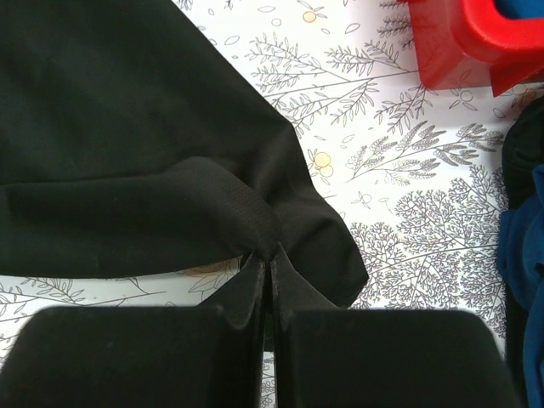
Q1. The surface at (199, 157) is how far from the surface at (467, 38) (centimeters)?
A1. They're about 14.5 cm apart.

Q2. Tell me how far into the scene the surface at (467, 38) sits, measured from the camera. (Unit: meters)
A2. 0.143 m.

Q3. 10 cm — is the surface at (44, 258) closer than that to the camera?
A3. no

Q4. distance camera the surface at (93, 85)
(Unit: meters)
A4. Maybe 0.198 m.

